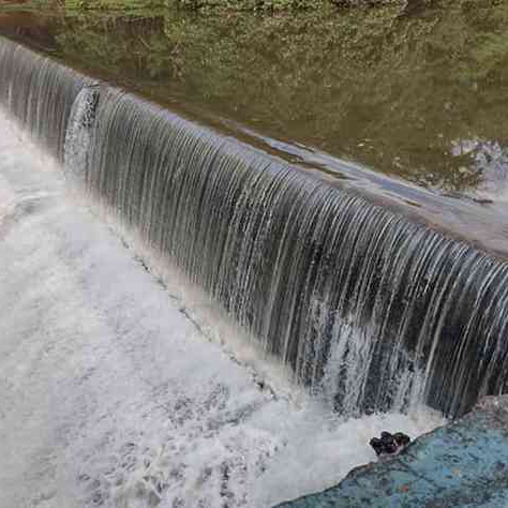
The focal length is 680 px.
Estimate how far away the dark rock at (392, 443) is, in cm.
229.7
